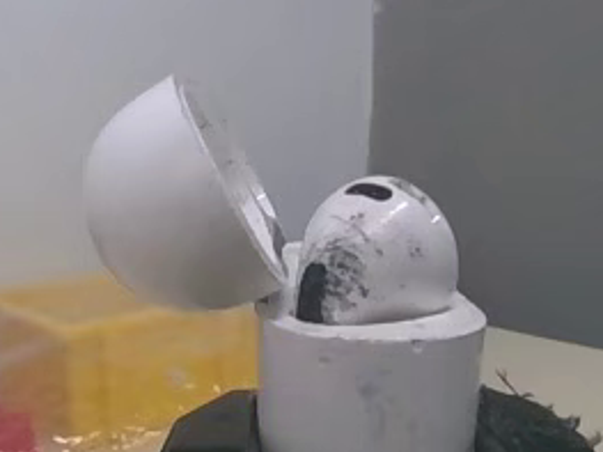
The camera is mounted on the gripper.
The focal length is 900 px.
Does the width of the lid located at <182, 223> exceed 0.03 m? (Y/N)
N.

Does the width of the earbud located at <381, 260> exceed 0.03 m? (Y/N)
N.

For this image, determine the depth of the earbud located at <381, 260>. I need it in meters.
About 0.076 m.

